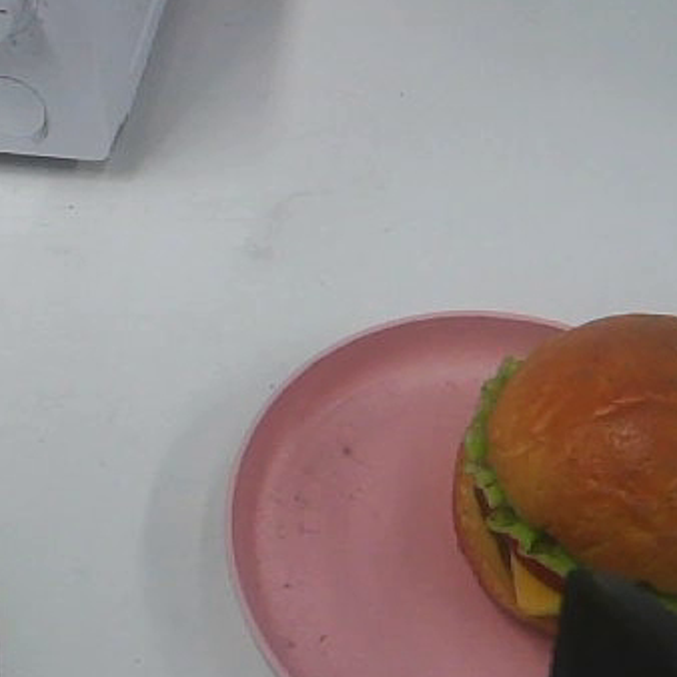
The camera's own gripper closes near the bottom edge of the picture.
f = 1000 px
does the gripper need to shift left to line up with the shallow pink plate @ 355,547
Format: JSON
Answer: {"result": false}
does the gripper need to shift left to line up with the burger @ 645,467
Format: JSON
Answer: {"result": false}
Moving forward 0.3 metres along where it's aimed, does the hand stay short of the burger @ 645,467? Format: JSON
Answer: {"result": false}
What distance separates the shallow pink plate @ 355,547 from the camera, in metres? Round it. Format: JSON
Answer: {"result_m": 0.39}
